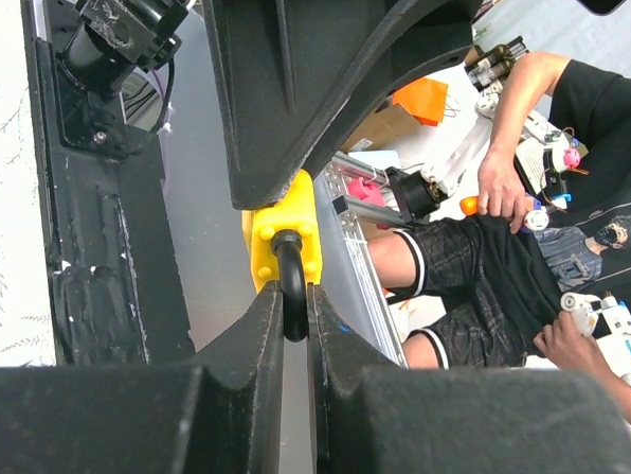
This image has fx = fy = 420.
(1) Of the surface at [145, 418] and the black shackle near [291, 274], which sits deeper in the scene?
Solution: The black shackle near [291, 274].
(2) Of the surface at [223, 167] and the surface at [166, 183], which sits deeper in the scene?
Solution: The surface at [223, 167].
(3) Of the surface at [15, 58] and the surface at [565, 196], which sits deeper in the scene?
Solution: The surface at [565, 196].
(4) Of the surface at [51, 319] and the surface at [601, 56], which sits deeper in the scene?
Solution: The surface at [601, 56].
